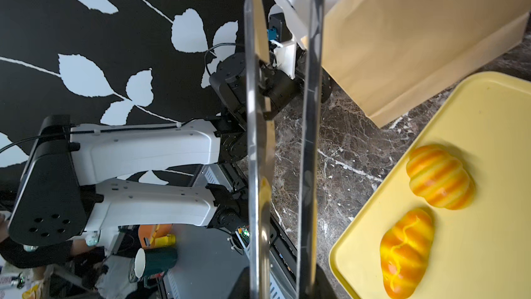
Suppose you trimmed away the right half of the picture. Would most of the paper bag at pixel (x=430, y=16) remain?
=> no
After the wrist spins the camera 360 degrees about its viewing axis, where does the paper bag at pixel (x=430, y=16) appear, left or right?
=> right
